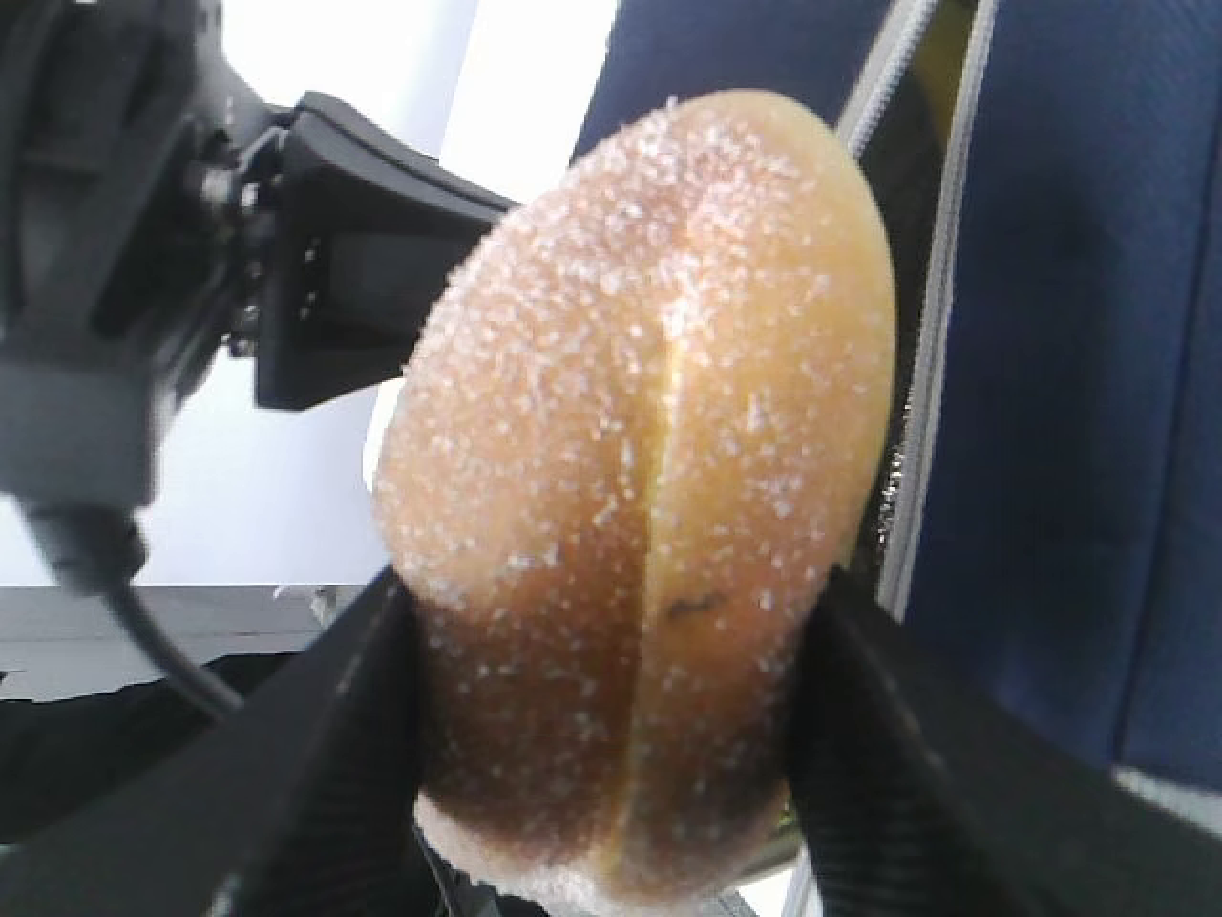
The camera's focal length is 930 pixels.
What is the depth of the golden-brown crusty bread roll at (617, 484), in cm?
10.3
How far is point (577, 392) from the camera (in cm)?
9.5
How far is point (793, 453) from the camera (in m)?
0.095
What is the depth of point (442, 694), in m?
0.104
